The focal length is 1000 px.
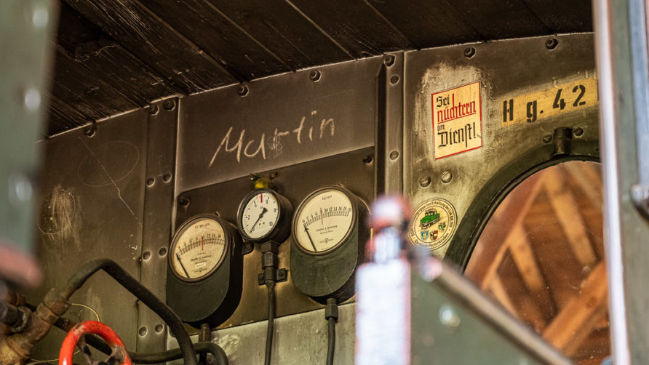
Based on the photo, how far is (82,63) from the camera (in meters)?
2.91

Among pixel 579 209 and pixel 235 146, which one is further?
pixel 235 146

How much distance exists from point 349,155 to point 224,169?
1.41ft

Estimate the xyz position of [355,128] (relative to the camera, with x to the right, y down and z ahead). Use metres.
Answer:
(0.09, -0.15, 2.77)

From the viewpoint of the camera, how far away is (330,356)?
8.31ft

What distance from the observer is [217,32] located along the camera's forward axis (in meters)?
2.76

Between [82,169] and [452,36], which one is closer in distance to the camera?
[452,36]

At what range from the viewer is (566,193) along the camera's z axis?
2417 millimetres

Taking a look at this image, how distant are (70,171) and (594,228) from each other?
1.68 metres

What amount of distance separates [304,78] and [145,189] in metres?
0.60

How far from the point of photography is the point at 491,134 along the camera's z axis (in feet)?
8.48

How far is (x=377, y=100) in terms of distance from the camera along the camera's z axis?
9.04 ft

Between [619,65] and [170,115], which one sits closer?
[619,65]

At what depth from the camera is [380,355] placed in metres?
0.68

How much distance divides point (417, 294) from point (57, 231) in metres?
2.47

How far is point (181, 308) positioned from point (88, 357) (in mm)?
314

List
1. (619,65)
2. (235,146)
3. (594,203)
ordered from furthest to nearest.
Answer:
(235,146) → (594,203) → (619,65)

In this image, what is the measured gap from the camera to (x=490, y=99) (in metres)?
2.63

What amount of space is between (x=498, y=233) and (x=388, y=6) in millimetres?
648

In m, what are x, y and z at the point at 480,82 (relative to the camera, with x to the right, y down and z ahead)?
(0.41, -0.27, 2.66)

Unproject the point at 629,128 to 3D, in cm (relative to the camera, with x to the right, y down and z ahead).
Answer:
(34, -6, 112)

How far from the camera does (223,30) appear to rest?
275 centimetres

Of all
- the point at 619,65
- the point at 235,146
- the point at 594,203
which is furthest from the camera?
the point at 235,146
